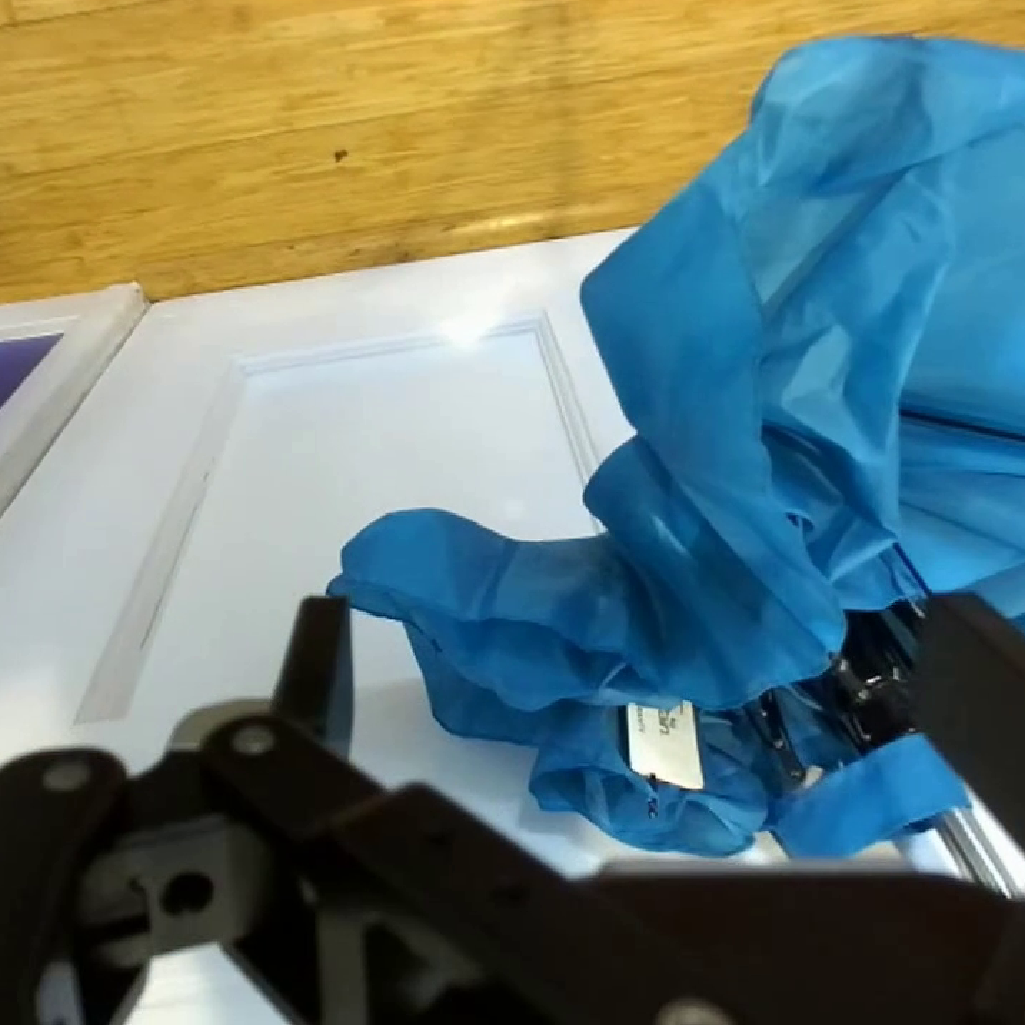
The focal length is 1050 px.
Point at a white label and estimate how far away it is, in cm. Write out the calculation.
Position in the image: (661, 729)
Edges: (663, 710), (667, 780)
Size in the image = sqrt((667 - 663)^2 + (780 - 710)^2) = 70 px
True size ≈ 2.6 cm
Distance from the camera = focal length * true size / size in the image = 1050 * 2.6 / 70 = 39.0 cm
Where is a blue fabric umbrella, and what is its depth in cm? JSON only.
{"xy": [869, 305], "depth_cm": 32.2}
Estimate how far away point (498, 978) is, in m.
0.076
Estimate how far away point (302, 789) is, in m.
0.106
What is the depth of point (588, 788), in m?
0.377
